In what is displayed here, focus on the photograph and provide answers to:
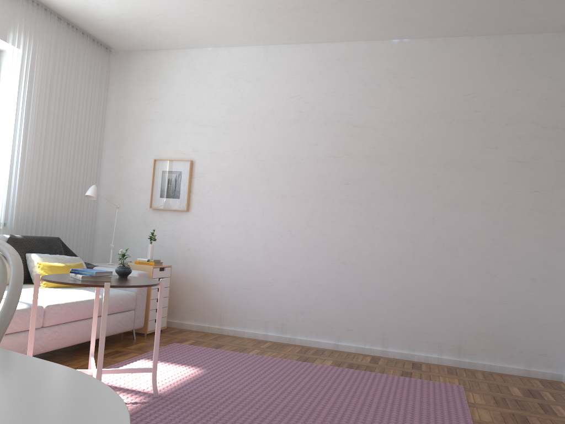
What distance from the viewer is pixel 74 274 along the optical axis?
2644 mm

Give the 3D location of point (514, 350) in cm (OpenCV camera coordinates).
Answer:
(194, 109, 410)

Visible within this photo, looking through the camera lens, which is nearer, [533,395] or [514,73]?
[533,395]

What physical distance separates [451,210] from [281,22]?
2.26 meters

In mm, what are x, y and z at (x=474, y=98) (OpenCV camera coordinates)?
(1693, -1076, 4319)

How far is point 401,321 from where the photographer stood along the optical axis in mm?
4373

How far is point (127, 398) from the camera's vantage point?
2.76m

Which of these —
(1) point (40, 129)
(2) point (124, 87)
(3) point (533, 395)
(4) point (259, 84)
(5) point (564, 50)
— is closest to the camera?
(3) point (533, 395)

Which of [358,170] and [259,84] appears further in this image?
[259,84]

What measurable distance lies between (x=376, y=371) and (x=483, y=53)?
2.89m

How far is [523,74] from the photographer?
4215 mm

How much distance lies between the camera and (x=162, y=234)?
5.11 metres

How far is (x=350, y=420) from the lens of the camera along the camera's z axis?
2671 mm

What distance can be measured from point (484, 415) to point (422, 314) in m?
1.41

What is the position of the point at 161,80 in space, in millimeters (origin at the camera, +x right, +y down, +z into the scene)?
(-1295, -1492, 5229)

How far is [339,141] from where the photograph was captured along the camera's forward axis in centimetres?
464

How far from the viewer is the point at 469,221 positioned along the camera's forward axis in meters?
4.27

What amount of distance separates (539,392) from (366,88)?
9.57 ft

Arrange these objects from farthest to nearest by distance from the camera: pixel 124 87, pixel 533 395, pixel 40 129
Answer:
pixel 124 87
pixel 40 129
pixel 533 395

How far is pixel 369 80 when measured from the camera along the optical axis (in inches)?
181

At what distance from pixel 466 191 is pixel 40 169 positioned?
383cm

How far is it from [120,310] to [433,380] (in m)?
2.51

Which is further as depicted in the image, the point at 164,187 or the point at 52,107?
the point at 164,187
